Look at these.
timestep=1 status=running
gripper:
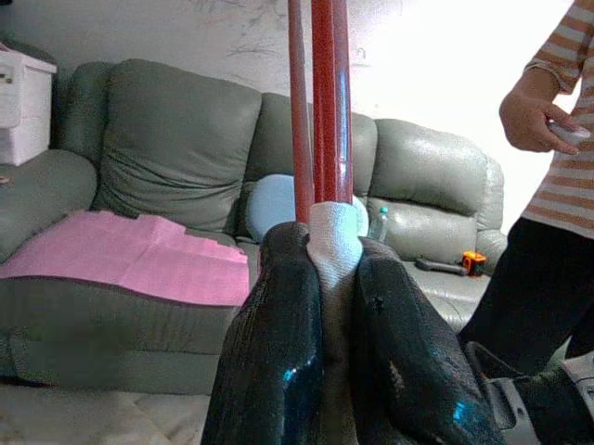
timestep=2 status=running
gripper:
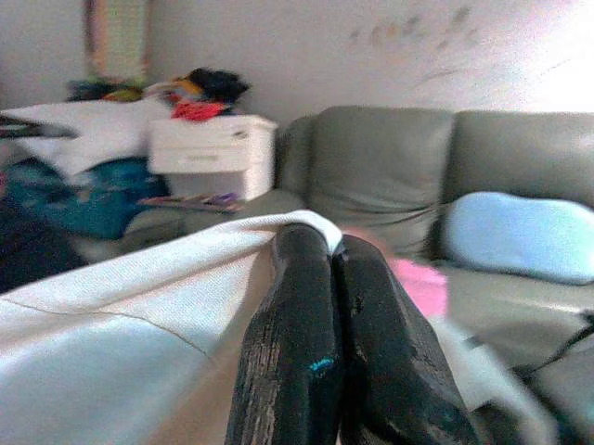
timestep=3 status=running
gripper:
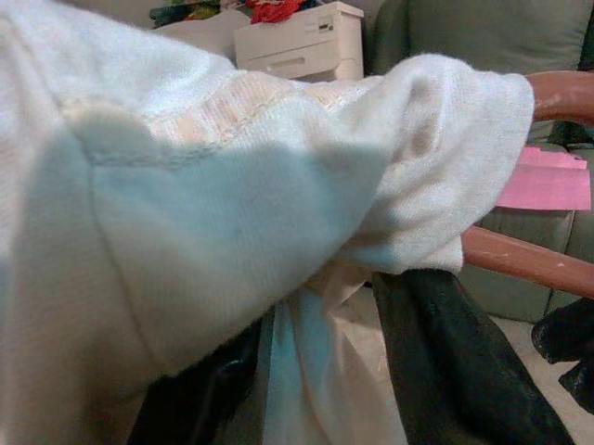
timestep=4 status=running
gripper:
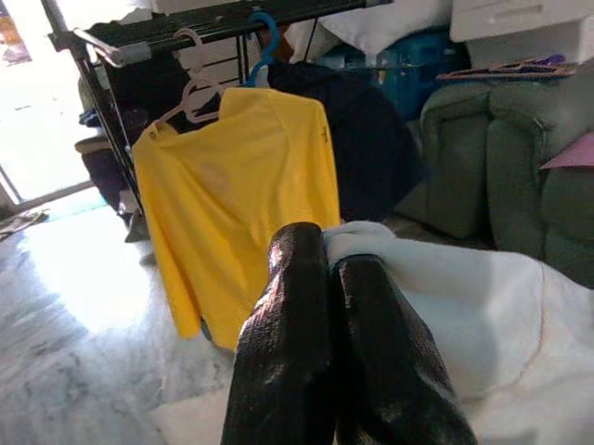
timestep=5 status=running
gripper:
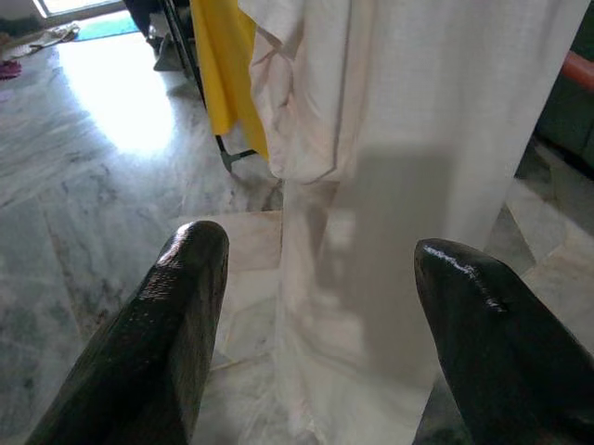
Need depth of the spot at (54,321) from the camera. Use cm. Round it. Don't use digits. eighty-seven centimetres
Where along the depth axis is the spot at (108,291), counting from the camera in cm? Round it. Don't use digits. ninety-one centimetres
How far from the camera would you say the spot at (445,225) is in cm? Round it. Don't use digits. twenty centimetres
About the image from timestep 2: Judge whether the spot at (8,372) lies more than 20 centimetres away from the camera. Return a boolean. false
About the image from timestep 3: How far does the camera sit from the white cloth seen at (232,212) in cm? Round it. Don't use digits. six centimetres
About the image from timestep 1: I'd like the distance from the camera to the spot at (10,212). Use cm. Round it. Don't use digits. ninety-one centimetres
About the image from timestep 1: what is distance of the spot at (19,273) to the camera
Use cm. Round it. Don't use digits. eighty-three centimetres
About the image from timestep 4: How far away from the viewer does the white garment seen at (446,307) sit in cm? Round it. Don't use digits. nine centimetres
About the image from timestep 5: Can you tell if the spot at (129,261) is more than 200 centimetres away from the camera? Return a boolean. false
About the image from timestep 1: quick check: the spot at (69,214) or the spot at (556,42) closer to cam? the spot at (556,42)
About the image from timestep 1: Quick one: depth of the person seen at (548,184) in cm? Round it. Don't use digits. eighty-three centimetres
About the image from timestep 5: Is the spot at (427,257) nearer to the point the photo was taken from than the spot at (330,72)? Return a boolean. true
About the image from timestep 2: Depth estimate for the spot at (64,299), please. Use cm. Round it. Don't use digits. ten centimetres
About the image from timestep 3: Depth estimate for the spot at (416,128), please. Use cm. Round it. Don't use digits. seven centimetres
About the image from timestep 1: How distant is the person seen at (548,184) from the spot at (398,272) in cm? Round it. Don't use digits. ninety-four centimetres
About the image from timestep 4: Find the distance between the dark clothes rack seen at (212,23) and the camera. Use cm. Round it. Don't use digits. sixty-six centimetres
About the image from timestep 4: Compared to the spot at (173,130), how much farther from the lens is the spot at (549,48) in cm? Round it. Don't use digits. thirty-three centimetres
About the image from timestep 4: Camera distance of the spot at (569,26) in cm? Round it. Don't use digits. ninety-six centimetres
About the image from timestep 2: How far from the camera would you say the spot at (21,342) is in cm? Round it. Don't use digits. ten centimetres
